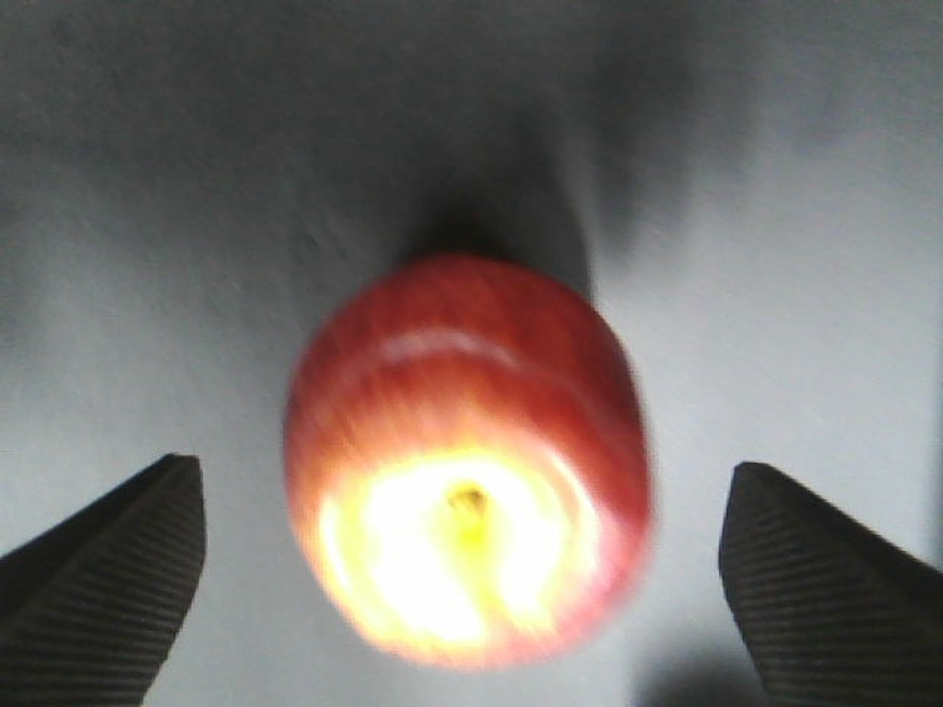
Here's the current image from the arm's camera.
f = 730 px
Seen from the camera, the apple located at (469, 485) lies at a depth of 0.125 m.
